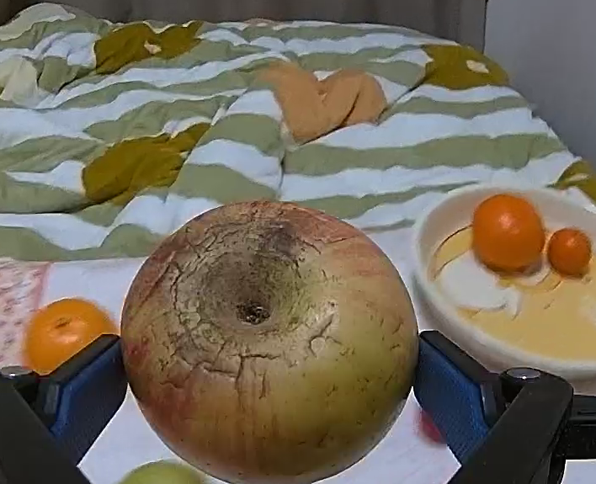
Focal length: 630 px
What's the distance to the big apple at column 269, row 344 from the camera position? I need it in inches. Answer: It's roughly 4.9 inches from the lens.
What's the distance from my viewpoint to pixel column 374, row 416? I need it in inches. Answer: Roughly 5.1 inches from the viewpoint.
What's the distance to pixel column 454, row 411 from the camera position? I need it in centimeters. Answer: Depth: 11.9 centimeters.
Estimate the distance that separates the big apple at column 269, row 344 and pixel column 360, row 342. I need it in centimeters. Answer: They're about 1.9 centimeters apart.
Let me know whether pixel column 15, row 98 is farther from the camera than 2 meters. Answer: no
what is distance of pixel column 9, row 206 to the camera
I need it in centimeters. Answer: It's 77.9 centimeters away.
